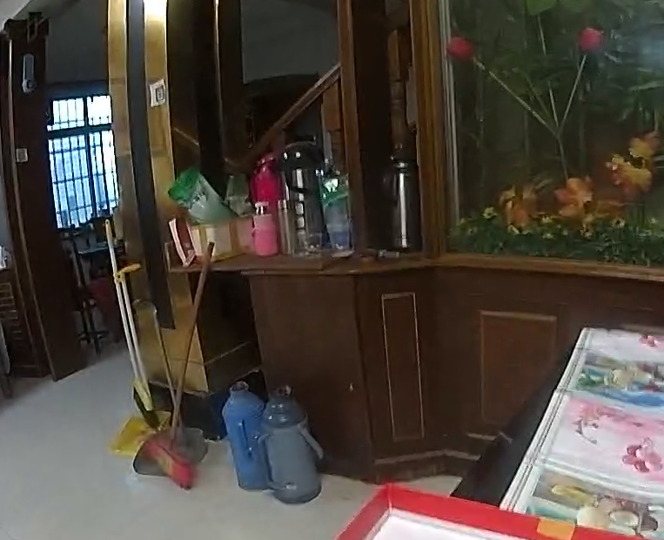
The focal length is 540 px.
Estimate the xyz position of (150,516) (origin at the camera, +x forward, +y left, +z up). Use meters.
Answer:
(1.645, 0.658, -0.796)

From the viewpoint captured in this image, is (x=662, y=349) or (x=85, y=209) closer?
(x=662, y=349)

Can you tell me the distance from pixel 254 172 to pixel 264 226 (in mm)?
360

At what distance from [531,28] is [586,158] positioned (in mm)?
411

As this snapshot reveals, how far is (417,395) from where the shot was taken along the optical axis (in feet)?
5.397

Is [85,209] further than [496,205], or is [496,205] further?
[85,209]

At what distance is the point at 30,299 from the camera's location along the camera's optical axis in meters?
3.137

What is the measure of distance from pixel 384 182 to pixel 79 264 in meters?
2.751

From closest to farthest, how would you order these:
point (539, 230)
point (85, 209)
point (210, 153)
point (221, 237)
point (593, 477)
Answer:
point (593, 477), point (539, 230), point (221, 237), point (210, 153), point (85, 209)

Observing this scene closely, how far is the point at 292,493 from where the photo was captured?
1.623 metres

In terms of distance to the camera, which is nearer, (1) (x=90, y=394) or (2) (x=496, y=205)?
(2) (x=496, y=205)

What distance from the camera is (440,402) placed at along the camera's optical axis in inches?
65.24

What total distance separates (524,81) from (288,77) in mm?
3648

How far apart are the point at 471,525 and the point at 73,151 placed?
18.062 ft

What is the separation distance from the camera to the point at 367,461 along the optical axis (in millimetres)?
1655

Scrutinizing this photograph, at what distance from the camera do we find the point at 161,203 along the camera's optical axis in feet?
6.675

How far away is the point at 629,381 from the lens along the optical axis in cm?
56.5

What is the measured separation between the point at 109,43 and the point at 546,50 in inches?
69.21

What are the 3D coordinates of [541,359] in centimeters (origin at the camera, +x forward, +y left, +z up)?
(143.3, -59.4, -24.1)

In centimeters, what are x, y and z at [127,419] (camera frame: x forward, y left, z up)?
(243.4, 101.9, -66.6)

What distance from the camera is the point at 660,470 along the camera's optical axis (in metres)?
0.386

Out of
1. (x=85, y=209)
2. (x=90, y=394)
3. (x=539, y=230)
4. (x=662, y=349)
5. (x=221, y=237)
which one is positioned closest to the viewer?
(x=662, y=349)

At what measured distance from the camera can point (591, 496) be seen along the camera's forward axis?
368 millimetres
